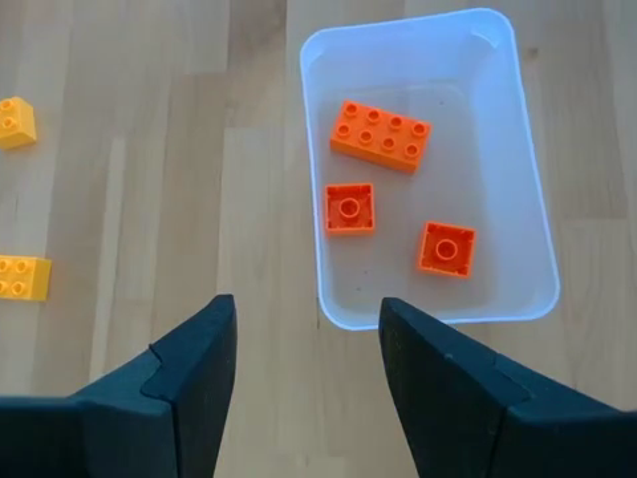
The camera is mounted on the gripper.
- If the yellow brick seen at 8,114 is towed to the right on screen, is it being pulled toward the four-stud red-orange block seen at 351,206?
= yes
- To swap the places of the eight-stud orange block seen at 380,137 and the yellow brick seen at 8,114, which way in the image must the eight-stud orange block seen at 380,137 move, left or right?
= left
